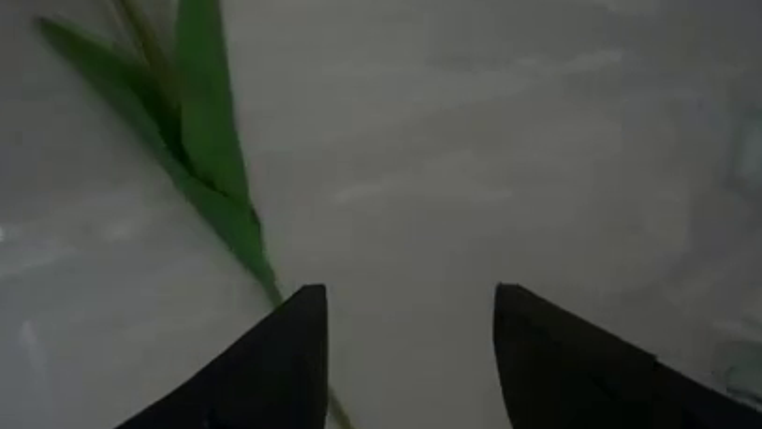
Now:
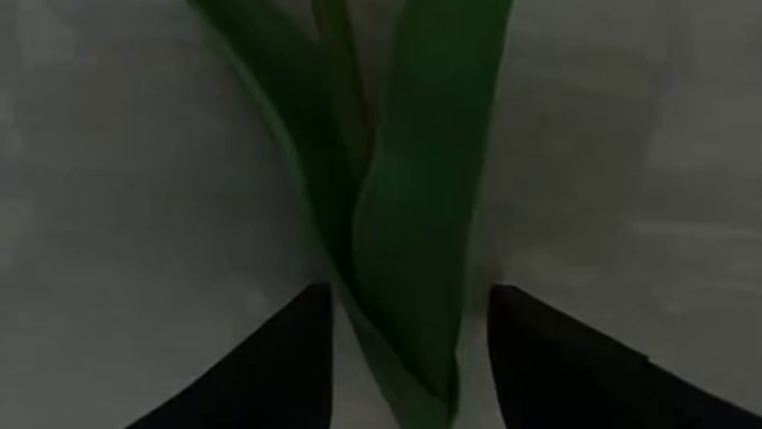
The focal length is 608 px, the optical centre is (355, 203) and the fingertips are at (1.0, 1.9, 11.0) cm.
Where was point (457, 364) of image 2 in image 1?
[253, 204]
